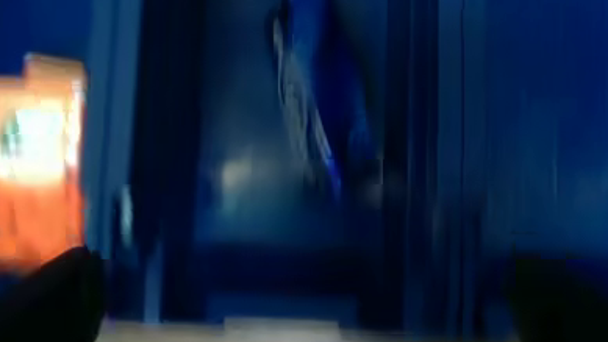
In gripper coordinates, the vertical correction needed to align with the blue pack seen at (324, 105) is 21 millimetres down.
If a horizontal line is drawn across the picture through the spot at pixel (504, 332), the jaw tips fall above it.
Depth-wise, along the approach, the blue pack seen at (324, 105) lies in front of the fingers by 96 millimetres.
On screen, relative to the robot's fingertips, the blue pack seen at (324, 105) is higher.
